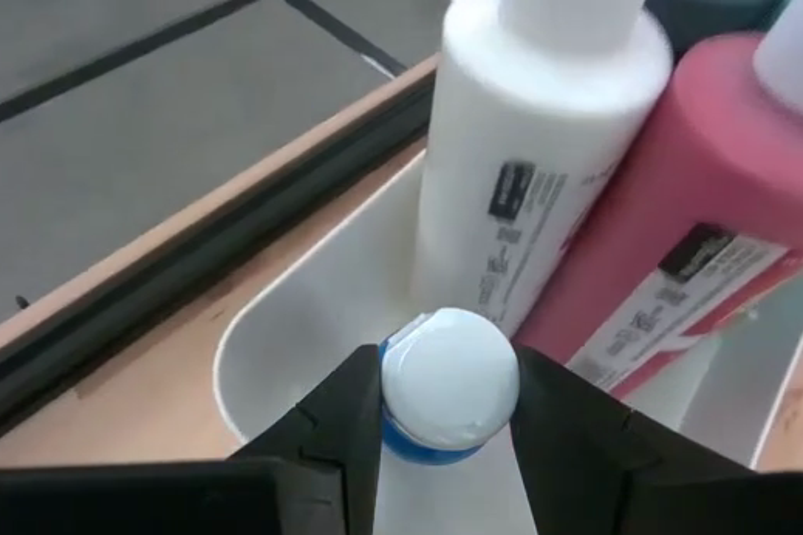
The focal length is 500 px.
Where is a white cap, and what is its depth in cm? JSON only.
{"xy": [449, 379], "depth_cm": 9.5}
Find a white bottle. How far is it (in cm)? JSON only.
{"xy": [534, 139], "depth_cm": 10.3}
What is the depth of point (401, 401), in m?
0.093
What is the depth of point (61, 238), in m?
1.175
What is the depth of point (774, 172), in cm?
8.9
